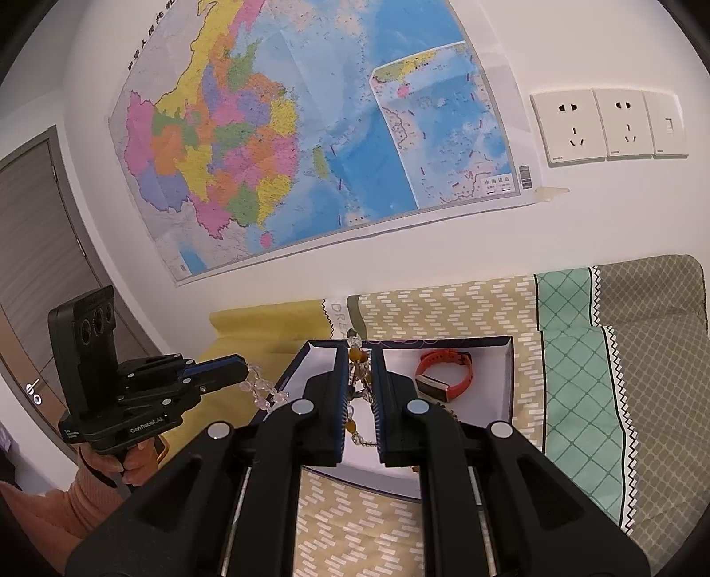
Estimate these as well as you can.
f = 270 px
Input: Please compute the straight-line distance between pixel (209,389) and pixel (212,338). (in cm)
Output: roughly 78.4 centimetres
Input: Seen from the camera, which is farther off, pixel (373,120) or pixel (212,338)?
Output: pixel (212,338)
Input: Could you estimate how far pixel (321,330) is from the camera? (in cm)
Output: roughly 49.9 centimetres
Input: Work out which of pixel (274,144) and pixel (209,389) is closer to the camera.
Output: pixel (209,389)
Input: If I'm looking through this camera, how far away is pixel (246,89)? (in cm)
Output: roughly 30.8 centimetres
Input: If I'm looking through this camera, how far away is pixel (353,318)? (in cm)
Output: roughly 45.6 centimetres
